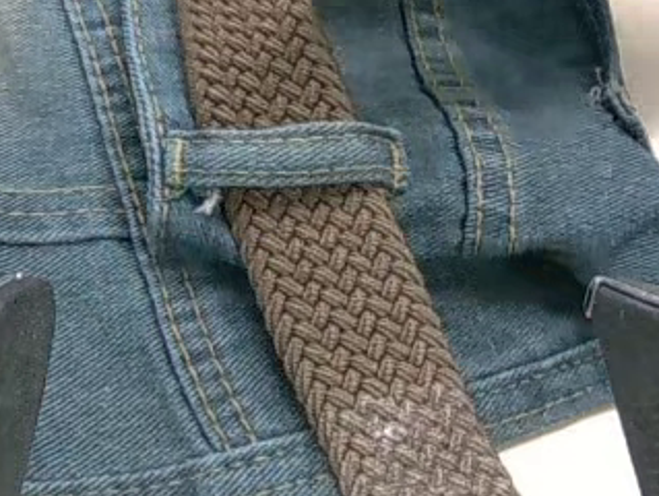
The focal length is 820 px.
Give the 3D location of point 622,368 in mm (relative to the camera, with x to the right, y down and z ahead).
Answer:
(35, 14, 98)

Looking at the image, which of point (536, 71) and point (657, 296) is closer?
point (657, 296)

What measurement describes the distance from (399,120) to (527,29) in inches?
2.37

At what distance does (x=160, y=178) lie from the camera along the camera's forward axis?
17.2 centimetres

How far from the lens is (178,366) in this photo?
168 millimetres

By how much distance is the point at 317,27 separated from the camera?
19.0 cm

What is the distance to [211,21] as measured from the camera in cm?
18.5

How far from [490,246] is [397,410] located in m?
0.045

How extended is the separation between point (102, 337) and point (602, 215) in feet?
0.380

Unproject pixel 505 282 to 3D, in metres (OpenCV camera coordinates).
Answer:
(0.040, 0.008, 0.190)

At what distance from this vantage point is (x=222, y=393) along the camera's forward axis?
167 millimetres

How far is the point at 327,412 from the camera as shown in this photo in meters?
0.160

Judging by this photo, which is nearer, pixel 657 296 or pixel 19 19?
pixel 657 296

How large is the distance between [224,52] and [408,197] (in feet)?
0.172

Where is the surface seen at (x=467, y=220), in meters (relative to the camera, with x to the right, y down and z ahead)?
(0.030, -0.006, 0.183)

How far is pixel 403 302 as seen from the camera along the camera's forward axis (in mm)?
167

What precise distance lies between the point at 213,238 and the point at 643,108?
0.152 m

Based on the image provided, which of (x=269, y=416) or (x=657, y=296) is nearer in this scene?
(x=657, y=296)

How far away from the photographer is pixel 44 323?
9.4 centimetres

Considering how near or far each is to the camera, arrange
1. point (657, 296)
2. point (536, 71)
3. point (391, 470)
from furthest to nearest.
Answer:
point (536, 71), point (391, 470), point (657, 296)

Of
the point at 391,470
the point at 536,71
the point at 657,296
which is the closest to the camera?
the point at 657,296

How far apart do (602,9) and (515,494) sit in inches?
5.65

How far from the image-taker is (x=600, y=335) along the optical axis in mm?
104
